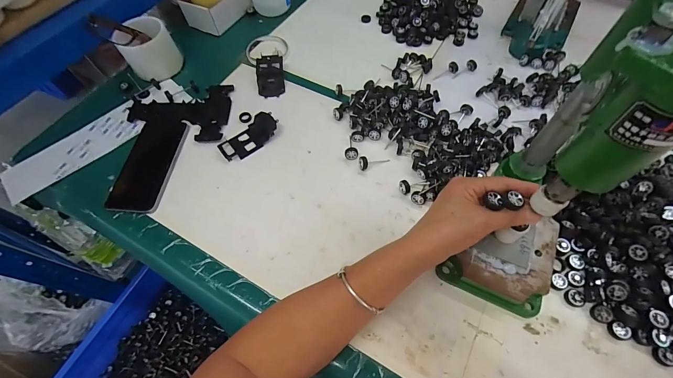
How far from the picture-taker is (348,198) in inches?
17.05

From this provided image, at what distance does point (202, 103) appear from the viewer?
530mm

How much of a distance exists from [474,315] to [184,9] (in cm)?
74.6

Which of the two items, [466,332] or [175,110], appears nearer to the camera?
[466,332]

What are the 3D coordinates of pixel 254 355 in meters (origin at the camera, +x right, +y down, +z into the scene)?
(-0.072, 0.147, 0.269)

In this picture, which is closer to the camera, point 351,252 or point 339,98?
point 351,252

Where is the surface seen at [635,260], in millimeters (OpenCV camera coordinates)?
(339, 82, 348)

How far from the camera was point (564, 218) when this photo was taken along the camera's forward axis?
385 millimetres

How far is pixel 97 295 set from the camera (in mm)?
930

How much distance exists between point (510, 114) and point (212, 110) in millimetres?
490

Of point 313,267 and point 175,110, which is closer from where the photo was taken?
point 313,267

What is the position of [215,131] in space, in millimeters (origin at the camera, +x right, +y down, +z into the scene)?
(-196, -94, 498)

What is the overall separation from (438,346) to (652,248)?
0.27m

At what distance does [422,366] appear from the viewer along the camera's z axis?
0.33 metres

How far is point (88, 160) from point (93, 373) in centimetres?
66.0

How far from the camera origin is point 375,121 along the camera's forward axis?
0.48m

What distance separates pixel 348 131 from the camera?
0.49 m

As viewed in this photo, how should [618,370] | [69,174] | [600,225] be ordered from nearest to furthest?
[618,370], [600,225], [69,174]

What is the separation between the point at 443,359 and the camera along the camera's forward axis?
0.33 m

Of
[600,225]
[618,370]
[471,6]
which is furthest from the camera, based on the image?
[471,6]

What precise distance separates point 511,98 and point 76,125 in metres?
0.73

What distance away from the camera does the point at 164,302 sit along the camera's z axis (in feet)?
2.94

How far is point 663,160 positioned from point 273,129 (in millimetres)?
570
